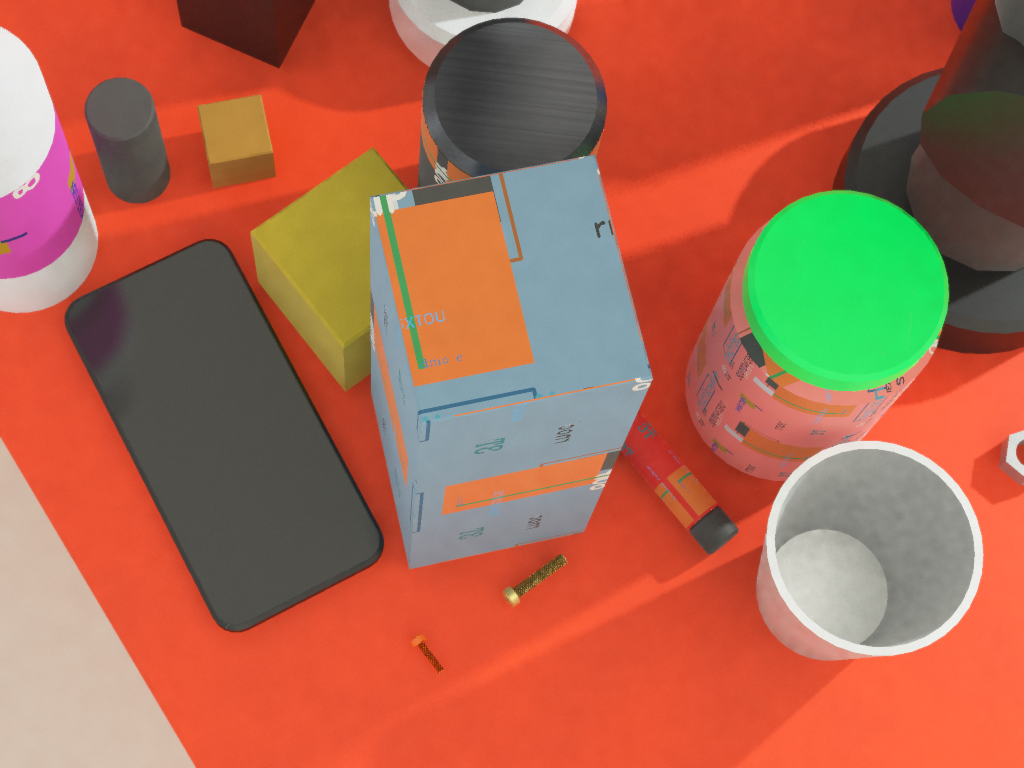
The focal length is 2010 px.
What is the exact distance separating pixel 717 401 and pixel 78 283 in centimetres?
26.0

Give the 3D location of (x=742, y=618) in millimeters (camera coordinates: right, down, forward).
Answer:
(90, 92, 788)

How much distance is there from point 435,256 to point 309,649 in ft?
0.751

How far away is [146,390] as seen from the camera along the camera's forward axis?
0.790m

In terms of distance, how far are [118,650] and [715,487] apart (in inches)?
36.88

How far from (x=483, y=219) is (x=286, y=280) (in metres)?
0.173

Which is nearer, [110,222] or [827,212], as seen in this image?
[827,212]

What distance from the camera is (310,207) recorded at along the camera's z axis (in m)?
0.763

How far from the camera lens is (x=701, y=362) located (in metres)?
0.767

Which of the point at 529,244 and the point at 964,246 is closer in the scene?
the point at 529,244

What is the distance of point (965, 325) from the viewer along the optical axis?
795mm

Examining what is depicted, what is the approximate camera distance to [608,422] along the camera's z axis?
0.633 meters

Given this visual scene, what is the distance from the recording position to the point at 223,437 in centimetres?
78.7

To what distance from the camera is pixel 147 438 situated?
785mm

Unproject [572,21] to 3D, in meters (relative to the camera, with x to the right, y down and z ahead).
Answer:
(0.026, -0.155, 0.858)

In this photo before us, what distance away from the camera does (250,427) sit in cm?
78.9

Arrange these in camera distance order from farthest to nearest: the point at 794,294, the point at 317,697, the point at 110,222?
the point at 110,222 > the point at 317,697 > the point at 794,294
